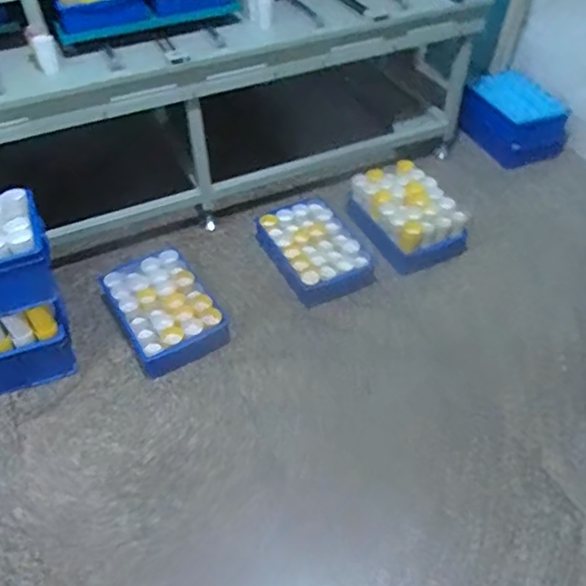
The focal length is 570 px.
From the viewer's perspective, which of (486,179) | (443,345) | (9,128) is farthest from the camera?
(486,179)

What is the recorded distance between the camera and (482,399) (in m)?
1.556

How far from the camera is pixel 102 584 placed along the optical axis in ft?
4.151

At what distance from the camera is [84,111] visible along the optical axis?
157.7cm

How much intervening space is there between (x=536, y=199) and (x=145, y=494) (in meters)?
1.612

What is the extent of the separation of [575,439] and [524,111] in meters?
1.255

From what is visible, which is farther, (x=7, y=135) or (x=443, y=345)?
(x=443, y=345)

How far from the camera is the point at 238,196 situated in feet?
6.725

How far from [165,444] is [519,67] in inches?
73.53

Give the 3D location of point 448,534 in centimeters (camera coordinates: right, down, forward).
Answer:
(35.8, 55.8, 132.3)

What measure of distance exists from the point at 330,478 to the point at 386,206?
900 mm

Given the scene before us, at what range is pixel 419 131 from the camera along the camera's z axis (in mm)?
2140

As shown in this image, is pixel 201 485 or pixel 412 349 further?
pixel 412 349

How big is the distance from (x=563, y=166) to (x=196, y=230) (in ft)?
4.475

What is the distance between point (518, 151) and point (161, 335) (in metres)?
1.464

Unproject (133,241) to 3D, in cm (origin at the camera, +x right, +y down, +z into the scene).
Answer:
(-56.6, -18.2, 203.8)

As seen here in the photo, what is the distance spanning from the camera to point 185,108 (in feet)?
5.633

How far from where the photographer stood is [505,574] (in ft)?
4.156

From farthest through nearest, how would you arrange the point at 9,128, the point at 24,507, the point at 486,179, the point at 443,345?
1. the point at 486,179
2. the point at 443,345
3. the point at 9,128
4. the point at 24,507

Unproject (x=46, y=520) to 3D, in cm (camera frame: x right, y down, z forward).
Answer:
(-58.3, 53.7, 135.4)

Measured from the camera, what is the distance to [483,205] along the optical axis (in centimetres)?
204.3

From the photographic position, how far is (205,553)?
1324mm

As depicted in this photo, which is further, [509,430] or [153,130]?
[153,130]
